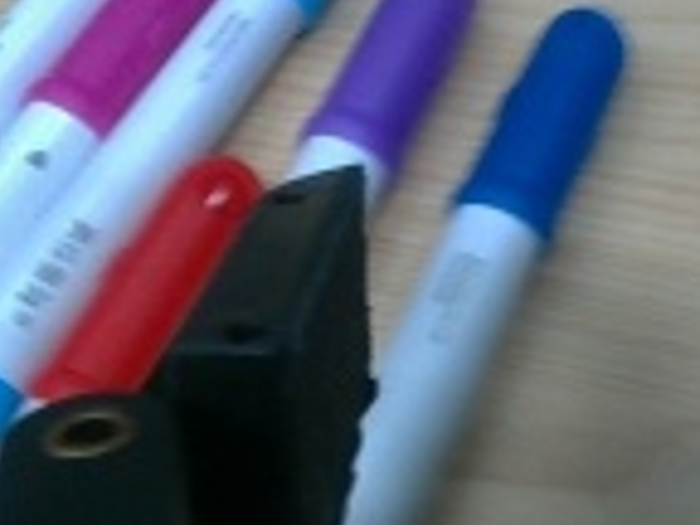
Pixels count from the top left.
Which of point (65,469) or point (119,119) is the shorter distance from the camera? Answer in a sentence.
That would be point (65,469).
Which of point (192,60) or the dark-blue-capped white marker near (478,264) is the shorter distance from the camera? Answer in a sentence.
That would be the dark-blue-capped white marker near (478,264).
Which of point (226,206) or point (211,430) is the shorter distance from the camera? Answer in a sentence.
That would be point (211,430).
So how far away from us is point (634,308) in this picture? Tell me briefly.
Looks like 6.3 inches.
